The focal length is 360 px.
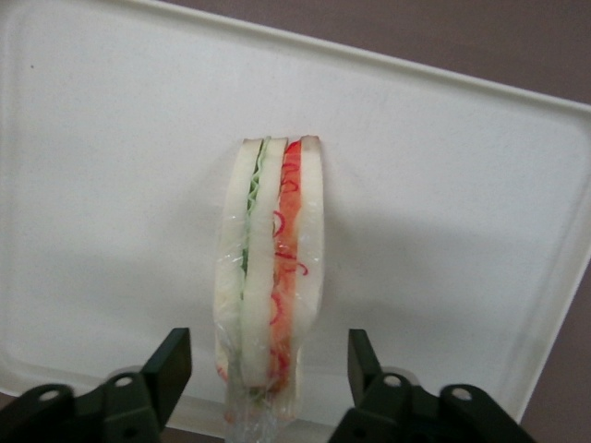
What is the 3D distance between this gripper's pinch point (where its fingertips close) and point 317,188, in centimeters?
8.1

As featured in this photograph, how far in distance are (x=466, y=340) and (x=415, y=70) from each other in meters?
0.177

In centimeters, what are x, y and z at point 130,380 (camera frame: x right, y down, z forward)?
(-5.2, 4.8, 11.1)

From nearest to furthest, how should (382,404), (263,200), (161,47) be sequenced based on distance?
(382,404) → (263,200) → (161,47)

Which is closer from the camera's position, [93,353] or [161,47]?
[161,47]

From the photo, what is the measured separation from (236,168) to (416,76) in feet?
0.383

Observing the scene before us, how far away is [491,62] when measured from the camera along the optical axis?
0.206 meters

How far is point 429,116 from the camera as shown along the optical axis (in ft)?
0.694

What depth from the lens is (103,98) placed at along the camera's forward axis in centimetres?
21.3

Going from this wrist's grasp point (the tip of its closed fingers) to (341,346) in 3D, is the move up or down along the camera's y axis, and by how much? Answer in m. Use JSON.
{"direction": "down", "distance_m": 0.030}

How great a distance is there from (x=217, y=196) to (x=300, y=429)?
0.178 metres

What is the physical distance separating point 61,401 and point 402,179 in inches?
7.61

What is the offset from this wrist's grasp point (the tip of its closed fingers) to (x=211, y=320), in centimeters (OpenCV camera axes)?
(-4.7, 1.2, 8.0)

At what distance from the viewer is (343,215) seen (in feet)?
0.739

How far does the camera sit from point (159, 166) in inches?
8.72

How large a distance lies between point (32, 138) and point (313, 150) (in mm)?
173

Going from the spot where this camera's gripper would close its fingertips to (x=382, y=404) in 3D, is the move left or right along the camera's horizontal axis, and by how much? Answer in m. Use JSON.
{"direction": "right", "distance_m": 0.036}

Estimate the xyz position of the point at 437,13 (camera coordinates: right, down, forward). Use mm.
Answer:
(79, -120, 201)

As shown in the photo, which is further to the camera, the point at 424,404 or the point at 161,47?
the point at 161,47

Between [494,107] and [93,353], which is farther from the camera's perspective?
[93,353]

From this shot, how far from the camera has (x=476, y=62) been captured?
206mm

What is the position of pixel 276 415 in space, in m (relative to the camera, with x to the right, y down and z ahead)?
(-0.009, 0.077, 0.144)

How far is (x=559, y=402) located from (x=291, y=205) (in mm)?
241

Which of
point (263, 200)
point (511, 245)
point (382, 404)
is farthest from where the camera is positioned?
point (511, 245)

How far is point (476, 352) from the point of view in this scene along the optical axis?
0.798 feet

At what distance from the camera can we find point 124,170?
0.222 metres

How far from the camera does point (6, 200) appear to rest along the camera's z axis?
0.227m
